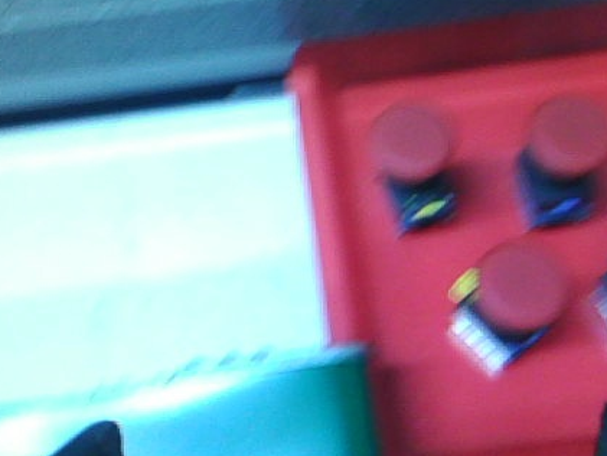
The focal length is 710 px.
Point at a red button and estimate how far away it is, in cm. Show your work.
Position in the image: (524, 282)
Edges: (523, 240), (523, 332)
Size in pixels = 332 − 240 = 92 px
True size ≈ 3.7 cm
Depth = focal length × true size / size in pixels = 710 × 3.7 / 92 = 28.6 cm
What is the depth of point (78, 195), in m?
0.40
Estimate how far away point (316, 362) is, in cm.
28.5
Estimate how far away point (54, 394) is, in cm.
36.1
